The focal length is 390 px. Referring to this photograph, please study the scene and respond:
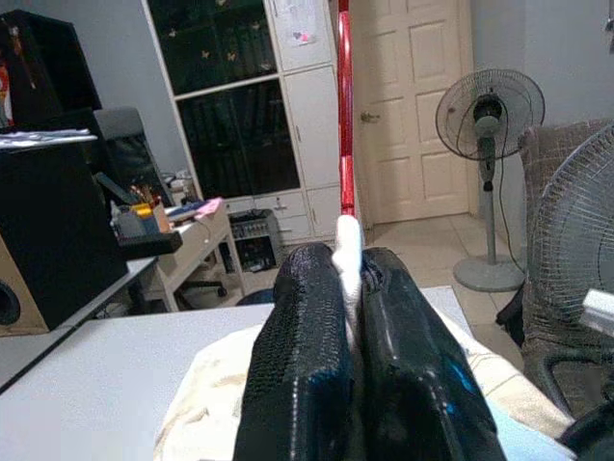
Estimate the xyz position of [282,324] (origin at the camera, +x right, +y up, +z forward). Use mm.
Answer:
(-4, -16, 65)

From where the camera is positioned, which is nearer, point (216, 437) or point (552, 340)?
point (216, 437)

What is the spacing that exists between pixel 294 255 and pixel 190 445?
30.5cm

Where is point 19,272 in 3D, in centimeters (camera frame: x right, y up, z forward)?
(-55.3, -8.1, 74.5)

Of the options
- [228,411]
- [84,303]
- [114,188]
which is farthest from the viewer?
[114,188]

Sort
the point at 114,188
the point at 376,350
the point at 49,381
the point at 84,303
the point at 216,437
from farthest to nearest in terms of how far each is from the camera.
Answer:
1. the point at 114,188
2. the point at 84,303
3. the point at 49,381
4. the point at 216,437
5. the point at 376,350

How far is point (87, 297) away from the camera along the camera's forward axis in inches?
34.53

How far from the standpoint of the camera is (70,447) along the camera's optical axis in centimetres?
48.9

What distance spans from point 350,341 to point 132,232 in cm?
121.0

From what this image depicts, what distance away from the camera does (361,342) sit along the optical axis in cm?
6.8

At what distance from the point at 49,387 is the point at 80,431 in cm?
16.5

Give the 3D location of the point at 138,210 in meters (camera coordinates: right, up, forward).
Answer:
(-0.499, 0.058, 1.146)

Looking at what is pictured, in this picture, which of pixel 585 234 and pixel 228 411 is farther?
pixel 585 234

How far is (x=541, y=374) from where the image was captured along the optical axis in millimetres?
828

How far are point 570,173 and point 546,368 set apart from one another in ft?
1.453

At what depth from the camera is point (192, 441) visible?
323mm

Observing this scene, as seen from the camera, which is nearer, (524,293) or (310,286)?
(310,286)

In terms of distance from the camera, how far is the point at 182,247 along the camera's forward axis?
1.233 m

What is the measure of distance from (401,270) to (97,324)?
2.845 feet

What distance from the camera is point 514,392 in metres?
0.400

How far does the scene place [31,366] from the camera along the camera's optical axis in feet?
2.287

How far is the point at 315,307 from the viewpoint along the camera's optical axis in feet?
0.218
